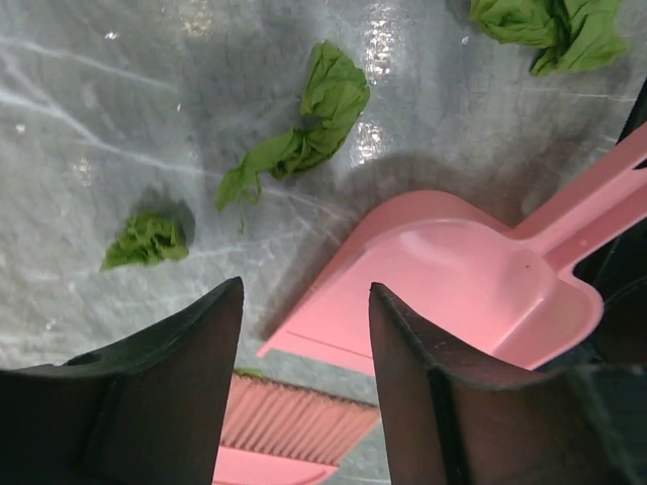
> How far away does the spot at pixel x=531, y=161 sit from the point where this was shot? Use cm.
17.4
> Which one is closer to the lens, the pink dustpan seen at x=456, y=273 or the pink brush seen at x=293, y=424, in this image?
pink dustpan
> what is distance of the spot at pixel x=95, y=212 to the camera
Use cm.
16.5
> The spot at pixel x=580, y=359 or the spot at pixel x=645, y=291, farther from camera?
spot at pixel x=580, y=359
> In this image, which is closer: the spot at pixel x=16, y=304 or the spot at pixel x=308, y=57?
spot at pixel x=308, y=57
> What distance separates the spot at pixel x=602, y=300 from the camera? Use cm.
21.0
